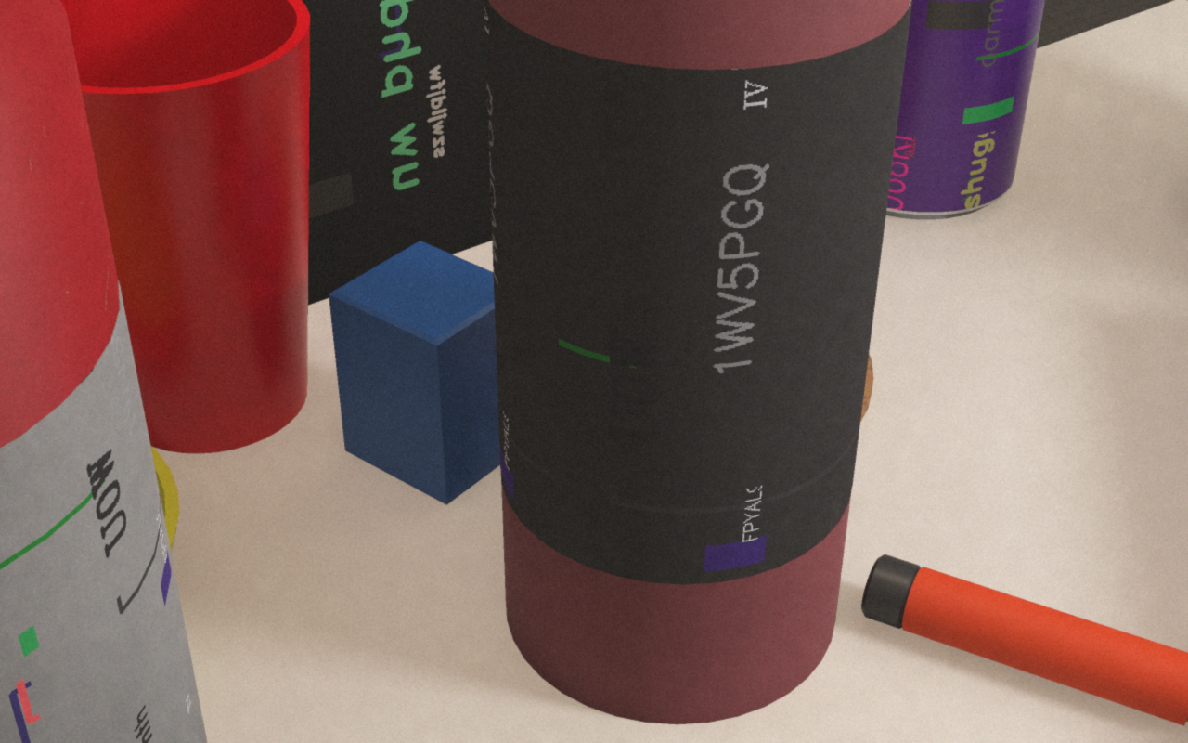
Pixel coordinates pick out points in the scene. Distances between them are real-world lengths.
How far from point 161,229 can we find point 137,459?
0.582 feet

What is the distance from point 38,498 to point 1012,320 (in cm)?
34.4

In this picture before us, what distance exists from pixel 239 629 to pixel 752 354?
0.146 metres

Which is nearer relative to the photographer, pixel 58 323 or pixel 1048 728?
pixel 58 323

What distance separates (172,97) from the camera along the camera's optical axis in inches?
13.90

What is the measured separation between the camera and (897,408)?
43.8 cm

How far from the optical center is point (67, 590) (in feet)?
0.637

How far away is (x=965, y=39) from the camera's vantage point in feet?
1.581

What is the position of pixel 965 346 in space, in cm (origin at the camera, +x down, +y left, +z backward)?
(-0.7, -10.6, -46.2)

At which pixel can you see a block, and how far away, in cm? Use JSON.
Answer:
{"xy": [419, 370], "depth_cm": 38.4}

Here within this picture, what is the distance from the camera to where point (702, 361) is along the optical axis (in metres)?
0.291

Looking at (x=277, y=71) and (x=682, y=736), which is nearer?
(x=682, y=736)

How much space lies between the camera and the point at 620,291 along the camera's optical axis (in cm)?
28.6

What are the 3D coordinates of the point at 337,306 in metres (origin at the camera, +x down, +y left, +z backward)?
(-0.016, 0.062, -0.393)

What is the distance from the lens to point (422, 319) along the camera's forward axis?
382mm

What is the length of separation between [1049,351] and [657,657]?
0.183 m

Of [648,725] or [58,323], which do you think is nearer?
[58,323]

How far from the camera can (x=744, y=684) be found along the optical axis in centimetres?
34.2
